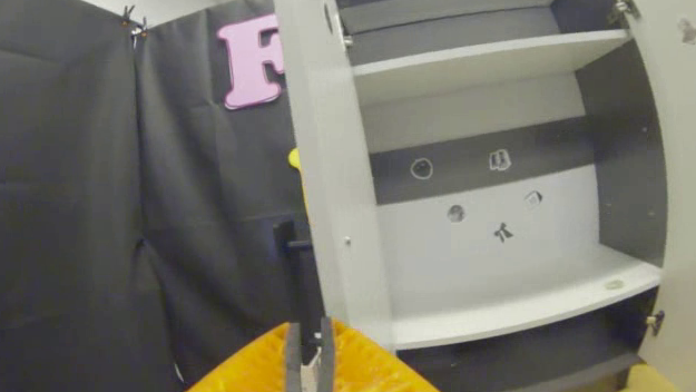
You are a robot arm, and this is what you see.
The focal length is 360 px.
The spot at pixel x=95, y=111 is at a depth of 886 mm.
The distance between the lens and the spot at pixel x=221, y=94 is 898 mm.
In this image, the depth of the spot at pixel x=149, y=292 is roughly 902 mm.
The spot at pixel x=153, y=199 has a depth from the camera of 921 mm.
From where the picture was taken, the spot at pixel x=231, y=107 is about 892 mm away.
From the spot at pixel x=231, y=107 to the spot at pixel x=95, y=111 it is 480 mm.
